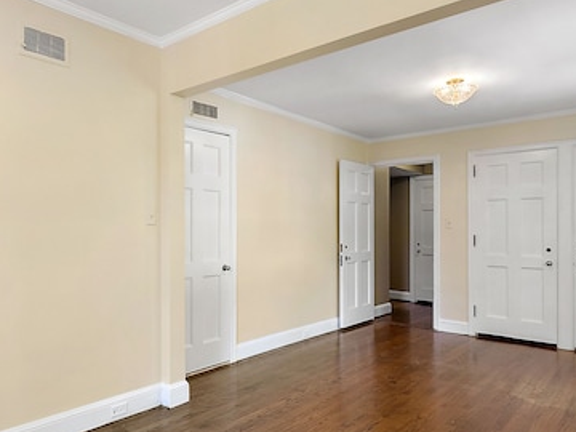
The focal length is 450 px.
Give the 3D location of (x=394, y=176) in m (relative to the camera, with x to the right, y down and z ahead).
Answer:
(2.00, -0.76, 8.91)

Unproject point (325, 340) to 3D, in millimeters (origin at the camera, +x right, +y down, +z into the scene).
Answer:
(420, 1491, 5497)

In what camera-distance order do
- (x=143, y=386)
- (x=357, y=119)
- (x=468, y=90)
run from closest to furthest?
(x=143, y=386) < (x=468, y=90) < (x=357, y=119)

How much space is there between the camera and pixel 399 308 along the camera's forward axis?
8029 millimetres

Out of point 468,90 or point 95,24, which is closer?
point 95,24

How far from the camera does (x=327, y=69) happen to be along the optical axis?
3812mm

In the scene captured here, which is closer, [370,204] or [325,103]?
[325,103]

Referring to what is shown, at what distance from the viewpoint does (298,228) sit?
5431 mm

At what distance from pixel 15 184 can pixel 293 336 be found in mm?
3611

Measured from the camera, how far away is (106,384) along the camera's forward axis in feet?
9.72

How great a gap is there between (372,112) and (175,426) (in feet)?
12.7

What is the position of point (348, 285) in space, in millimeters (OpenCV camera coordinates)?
(768, 932, 6157)

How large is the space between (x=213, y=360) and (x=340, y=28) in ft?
10.4

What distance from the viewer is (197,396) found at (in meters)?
3.55

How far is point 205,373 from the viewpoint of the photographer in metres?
4.11

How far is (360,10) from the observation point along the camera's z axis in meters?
2.34

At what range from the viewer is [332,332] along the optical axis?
5.91 m

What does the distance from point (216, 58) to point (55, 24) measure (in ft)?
3.45

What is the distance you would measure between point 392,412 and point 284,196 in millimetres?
2585

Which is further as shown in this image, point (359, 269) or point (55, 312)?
point (359, 269)

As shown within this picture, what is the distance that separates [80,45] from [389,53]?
225cm

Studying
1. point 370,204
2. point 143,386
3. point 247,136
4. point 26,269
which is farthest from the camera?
point 370,204

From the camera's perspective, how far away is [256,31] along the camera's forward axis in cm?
279
